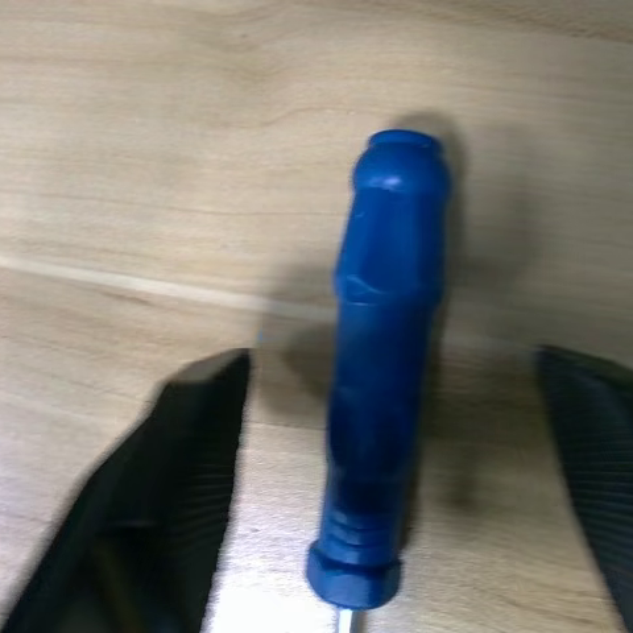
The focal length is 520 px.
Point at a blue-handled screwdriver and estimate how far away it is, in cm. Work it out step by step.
Pixel: (387, 384)
Edge pixels: (335, 367), (425, 377)
Size in the image = √((425 − 335)² + (377 − 367)²) = 91 px
Actual size ≈ 1.7 cm
Distance from the camera = focal length × actual size / size in the image = 520 × 1.7 / 91 = 9.7 cm
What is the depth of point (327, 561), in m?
0.094
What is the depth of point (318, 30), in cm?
11.5
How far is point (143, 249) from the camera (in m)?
0.119
